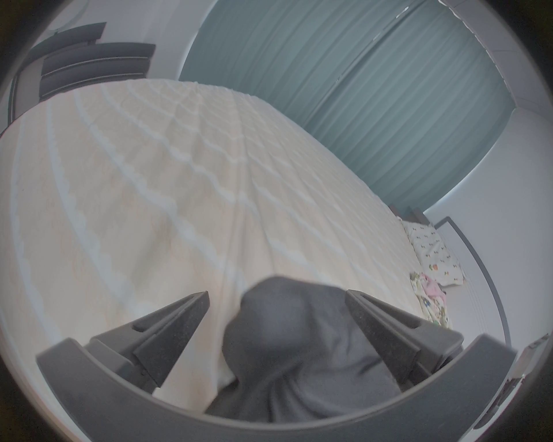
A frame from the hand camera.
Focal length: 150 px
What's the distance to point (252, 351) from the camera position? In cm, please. 8.5 cm.
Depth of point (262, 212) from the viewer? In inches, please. The camera is 8.1 in from point (262, 212).
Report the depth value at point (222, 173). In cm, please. It's about 20.3 cm away.
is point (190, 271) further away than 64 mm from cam yes
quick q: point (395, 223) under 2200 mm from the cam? yes
